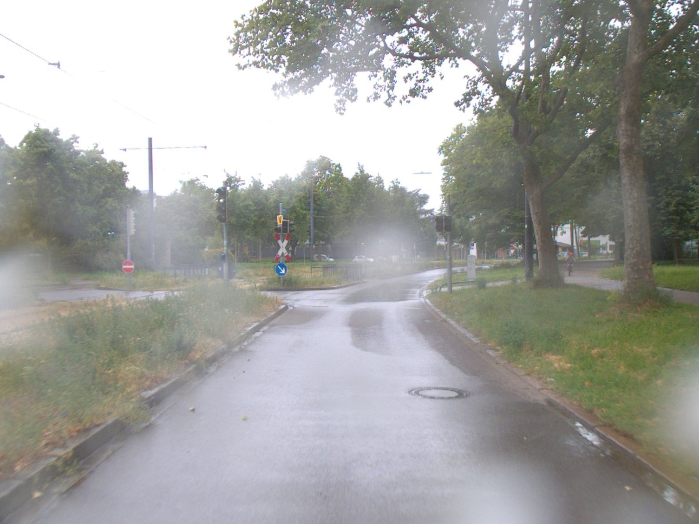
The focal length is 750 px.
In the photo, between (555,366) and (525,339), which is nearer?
(555,366)

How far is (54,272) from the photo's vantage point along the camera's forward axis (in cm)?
5245

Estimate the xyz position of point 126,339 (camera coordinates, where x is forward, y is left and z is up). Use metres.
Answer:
(9.49, 2.79, -0.93)

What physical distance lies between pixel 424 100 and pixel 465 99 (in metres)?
1.78

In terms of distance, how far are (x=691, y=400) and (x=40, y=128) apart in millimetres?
59004

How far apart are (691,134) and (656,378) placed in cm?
1690

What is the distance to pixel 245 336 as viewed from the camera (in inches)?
493

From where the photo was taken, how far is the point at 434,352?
12.5 meters

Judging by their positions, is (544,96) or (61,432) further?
(544,96)

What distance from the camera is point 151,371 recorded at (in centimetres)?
880

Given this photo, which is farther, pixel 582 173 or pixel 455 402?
pixel 582 173

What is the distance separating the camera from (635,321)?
43.9ft

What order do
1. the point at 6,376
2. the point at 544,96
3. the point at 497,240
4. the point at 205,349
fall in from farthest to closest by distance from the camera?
the point at 497,240
the point at 544,96
the point at 205,349
the point at 6,376

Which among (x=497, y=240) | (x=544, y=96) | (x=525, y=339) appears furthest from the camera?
(x=497, y=240)

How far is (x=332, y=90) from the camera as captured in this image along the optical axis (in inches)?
930

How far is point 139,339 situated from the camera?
31.0ft

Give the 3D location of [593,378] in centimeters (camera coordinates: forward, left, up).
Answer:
(853, -280, -128)

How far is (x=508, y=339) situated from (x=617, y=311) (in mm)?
4242

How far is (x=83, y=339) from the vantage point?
9.12 m

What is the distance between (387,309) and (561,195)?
37136 mm

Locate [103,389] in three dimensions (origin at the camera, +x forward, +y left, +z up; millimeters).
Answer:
(7709, 2491, -1234)

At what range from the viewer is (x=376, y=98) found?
2358 centimetres

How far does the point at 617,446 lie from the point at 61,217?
2150 inches
